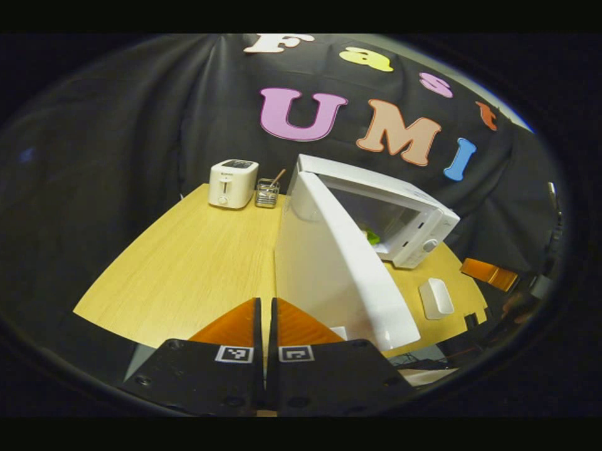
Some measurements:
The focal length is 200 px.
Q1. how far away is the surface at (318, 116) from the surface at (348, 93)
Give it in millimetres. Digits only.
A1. 163

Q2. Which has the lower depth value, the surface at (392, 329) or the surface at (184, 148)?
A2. surface at (392, 329)

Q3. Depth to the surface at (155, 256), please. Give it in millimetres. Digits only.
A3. 327

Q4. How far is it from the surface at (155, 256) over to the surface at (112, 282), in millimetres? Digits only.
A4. 119

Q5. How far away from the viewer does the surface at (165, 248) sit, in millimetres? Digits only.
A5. 359

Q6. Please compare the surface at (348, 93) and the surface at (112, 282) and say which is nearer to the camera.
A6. surface at (112, 282)

